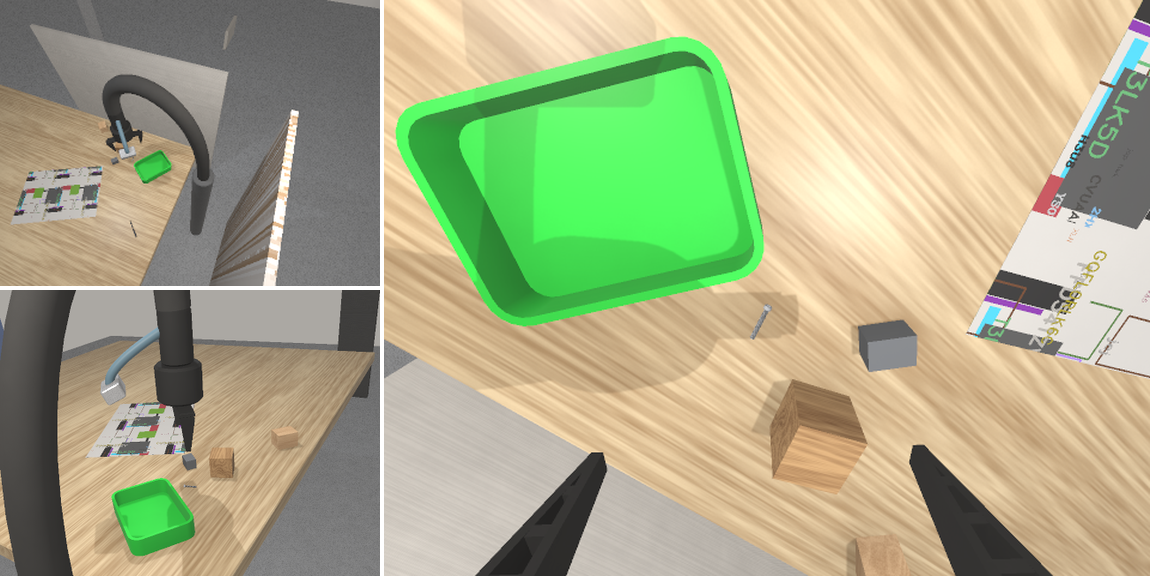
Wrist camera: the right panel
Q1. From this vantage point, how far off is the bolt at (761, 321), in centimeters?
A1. around 20.1 cm

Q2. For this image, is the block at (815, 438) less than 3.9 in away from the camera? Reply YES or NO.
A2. NO

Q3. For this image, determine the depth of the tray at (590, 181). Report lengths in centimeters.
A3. around 17.1 cm

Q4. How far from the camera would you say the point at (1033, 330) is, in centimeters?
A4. around 21.3 cm

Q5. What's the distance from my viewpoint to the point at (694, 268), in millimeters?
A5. around 183 mm

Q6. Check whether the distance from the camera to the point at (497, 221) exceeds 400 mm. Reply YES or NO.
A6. NO

